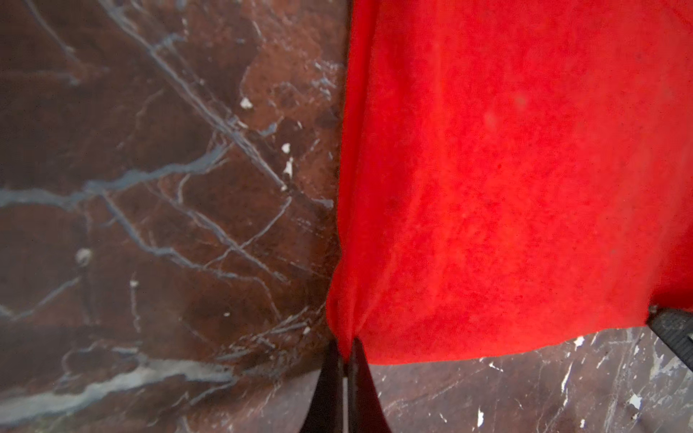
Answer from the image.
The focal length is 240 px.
Give the depth of the red cloth at x=506, y=188 relative to the camera.
1) 8 inches 2) 4 inches
2) 4 inches

Give the depth of the spot at pixel x=628, y=319 relative to the camera.
1) 1 inch 2) 6 inches 3) 3 inches 4) 13 inches
2) 6 inches

Give the depth of the spot at pixel x=268, y=79 relative to the camera.
1) 3 inches 2) 2 inches
1) 3 inches

Give the depth of the spot at pixel x=319, y=97 relative to the camera.
1) 6 inches 2) 3 inches 3) 14 inches
2) 3 inches

Give the depth of the spot at pixel x=286, y=33 relative to the camera.
1) 3 inches 2) 2 inches
1) 3 inches

